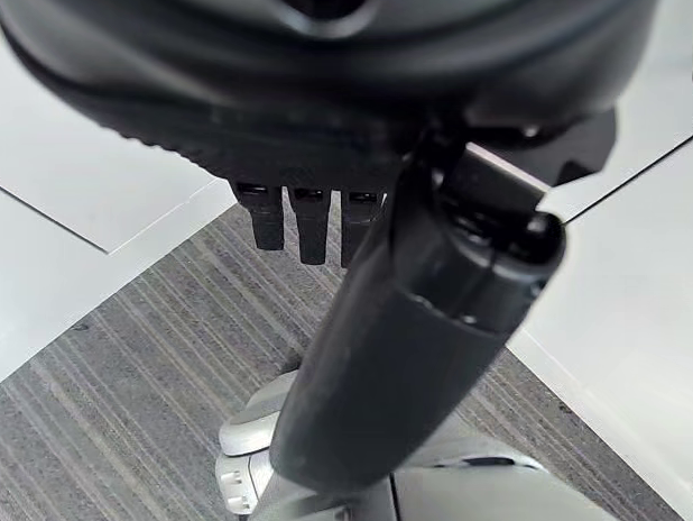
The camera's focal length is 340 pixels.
The image puts the surface at <316, 294> at a depth of 0.640 metres.
The range from the camera to the surface at <247, 153> is 0.066 metres.
In the depth comparison of the surface at <371, 15> and the surface at <31, 219>, the closer one is the surface at <371, 15>.
A straight line from the surface at <375, 164> to the surface at <570, 185> would be 0.304 metres long.
In camera coordinates, the surface at <194, 328> has a depth of 0.621 metres.
The image puts the surface at <570, 185> at a depth of 0.294 metres.
Measured in 3D, the distance from the surface at <316, 294> to the surface at <194, 328> is 0.222 metres.
